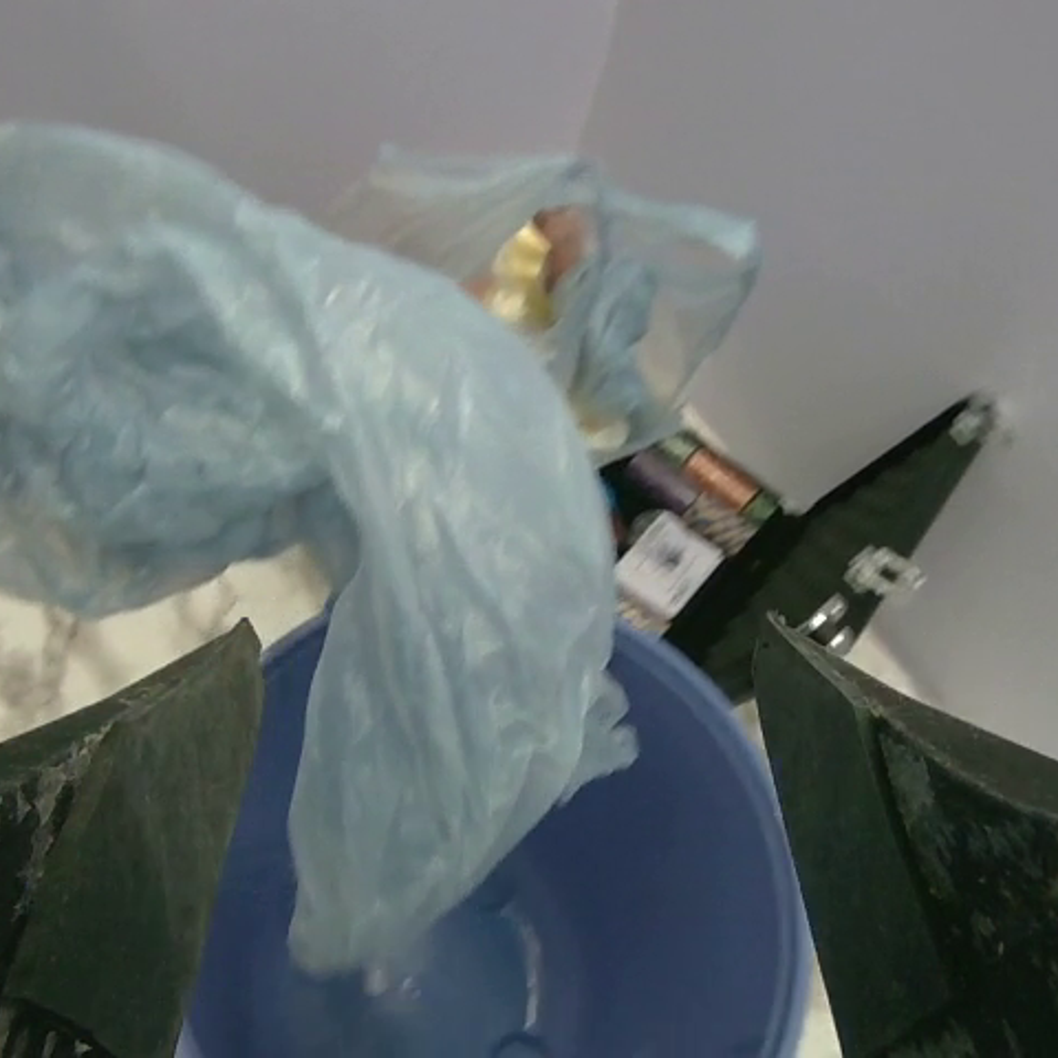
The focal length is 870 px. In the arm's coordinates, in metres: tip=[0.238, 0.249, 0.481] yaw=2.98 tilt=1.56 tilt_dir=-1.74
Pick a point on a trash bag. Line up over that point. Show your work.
Trash bag: pixel (190, 384)
Going straight down, the gripper lands at: (453, 770)
Offset right in the picture ≈ -0.072 m
Offset up in the picture ≈ 0.075 m
Picture right, in the arm's axes = (cos(yaw), sin(yaw)) = (cos(2.98), sin(2.98)) = (-0.987, 0.161)
Picture up, in the arm's axes = (-sin(yaw), cos(yaw)) = (-0.161, -0.987)
Move = offset right × picture right + offset up × picture up = -0.072 × (-0.987, 0.161) + 0.075 × (-0.161, -0.987) = (0.059, -0.086) m
Target = tip + move = (0.238, 0.249) + (0.059, -0.086) = (0.297, 0.163) m
Distance to move = √(0.059² + (-0.086)²) = 0.104 m
Already lined up (within 0.02 m)? 0.104 ≥ 0.02, so no
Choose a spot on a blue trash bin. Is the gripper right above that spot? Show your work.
Blue trash bin: pixel (640, 931)
Going straight down, the gripper lands at: (453, 770)
Offset right in the picture ≈ 0.146 m
Offset up in the picture ≈ 0.045 m, after correcting for the viewing angle (in raw pixels, the point is below the landing spot)
Picture right, in the arm's axes = (cos(yaw), sin(yaw)) = (cos(2.98), sin(2.98)) = (-0.987, 0.161)
Picture up, in the arm's axes = (-sin(yaw), cos(yaw)) = (-0.161, -0.987)
Move = offset right × picture right + offset up × picture up = 0.146 × (-0.987, 0.161) + 0.045 × (-0.161, -0.987) = (-0.151, -0.021) m
Target = tip + move = (0.238, 0.249) + (-0.151, -0.021) = (0.087, 0.228) m
Distance to move = √((-0.151)² + (-0.021)²) = 0.152 m
Lined up (within 0.02 m)? 0.152 ≥ 0.02, so no
